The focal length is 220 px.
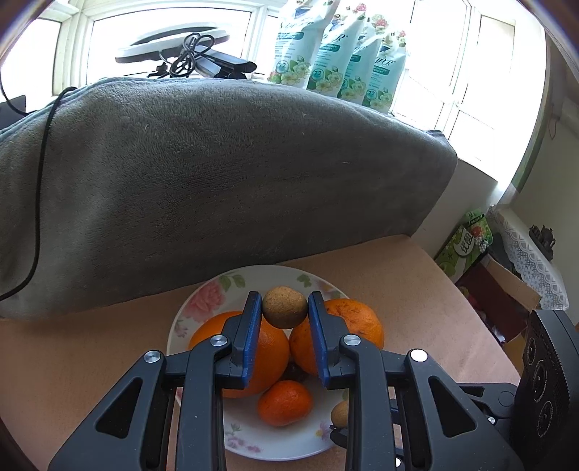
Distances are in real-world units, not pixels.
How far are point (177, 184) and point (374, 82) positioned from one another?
1.365 feet

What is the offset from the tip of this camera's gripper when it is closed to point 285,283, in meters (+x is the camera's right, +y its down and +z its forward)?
(0.000, 0.007, 0.089)

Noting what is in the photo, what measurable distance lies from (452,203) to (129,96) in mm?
591

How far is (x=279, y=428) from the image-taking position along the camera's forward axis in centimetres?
12.4

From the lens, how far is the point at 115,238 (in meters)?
0.115

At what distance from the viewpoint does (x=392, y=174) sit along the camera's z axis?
0.226 m

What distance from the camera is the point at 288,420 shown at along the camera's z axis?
11.8 cm

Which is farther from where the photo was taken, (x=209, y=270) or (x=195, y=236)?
(x=209, y=270)

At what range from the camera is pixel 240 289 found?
0.206m

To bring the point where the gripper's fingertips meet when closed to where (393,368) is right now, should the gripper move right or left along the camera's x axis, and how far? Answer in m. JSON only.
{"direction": "right", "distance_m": 0.040}

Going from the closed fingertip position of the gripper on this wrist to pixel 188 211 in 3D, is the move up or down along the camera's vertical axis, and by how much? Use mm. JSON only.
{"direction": "up", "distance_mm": 54}

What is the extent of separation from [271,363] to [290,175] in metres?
0.136

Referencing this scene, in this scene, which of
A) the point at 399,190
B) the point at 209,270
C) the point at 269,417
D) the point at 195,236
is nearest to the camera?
the point at 269,417

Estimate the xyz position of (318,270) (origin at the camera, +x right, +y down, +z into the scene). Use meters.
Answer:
(0.039, 0.035, 0.260)

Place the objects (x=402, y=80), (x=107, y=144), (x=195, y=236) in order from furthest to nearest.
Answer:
1. (x=402, y=80)
2. (x=195, y=236)
3. (x=107, y=144)

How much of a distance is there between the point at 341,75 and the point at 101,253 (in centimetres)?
39.9

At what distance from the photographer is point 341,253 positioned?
0.946ft

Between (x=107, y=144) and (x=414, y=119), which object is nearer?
(x=107, y=144)

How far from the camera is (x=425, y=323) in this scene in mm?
235

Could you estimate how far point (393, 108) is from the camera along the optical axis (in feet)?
3.569

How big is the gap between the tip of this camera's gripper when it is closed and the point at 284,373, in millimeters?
71

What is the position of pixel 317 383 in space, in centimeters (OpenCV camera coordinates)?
(2.7, 12.2, 16.2)

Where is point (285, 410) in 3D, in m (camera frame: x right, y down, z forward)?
(0.000, 0.114, 0.119)

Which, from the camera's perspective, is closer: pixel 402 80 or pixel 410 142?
pixel 410 142

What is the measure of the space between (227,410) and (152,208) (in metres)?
0.152

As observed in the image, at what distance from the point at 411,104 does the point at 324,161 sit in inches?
59.58

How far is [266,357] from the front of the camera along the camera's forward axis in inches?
5.10
